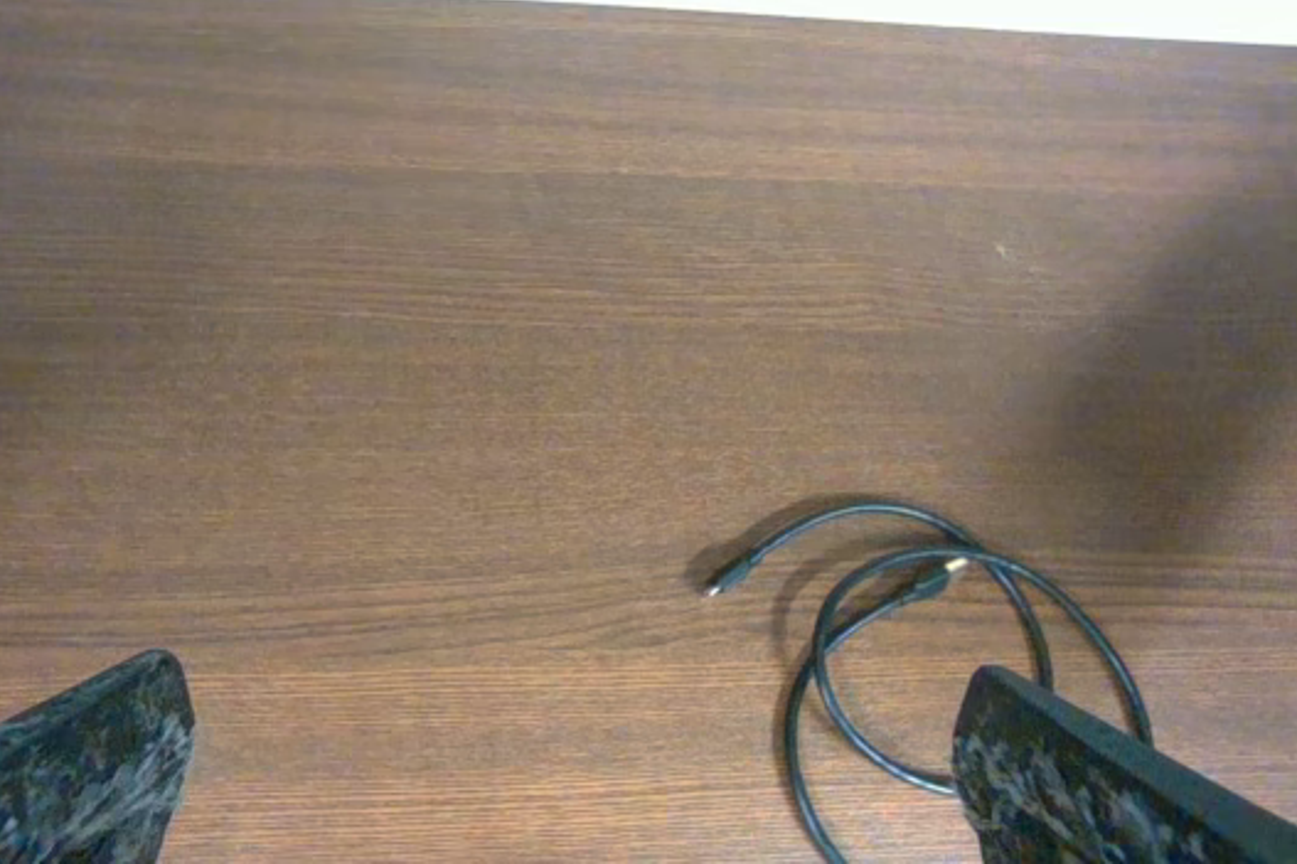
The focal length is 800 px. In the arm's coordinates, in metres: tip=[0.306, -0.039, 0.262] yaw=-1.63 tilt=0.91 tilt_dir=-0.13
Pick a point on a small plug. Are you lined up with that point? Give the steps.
Small plug: pixel (732, 572)
Going straight down, the gripper lands at: (528, 775)
Offset right in the image ≈ 0.093 m
Offset up in the image ≈ 0.091 m
Image right, in the arm's axes = (cos(yaw), sin(yaw)) = (cos(-1.63), sin(-1.63)) = (-0.059, -0.998)
Image up, in the arm's axes = (-sin(yaw), cos(yaw)) = (0.998, -0.059)
Move = offset right × image right + offset up × image up = 0.093 × (-0.059, -0.998) + 0.091 × (0.998, -0.059) = (0.085, -0.098) m
Goal = tip + move = (0.306, -0.039) + (0.085, -0.098) = (0.391, -0.137) m
Length of the move = √(0.085² + (-0.098)²) = 0.130 m
Lined up (within 0.02 m)? 0.130 ≥ 0.02, so no
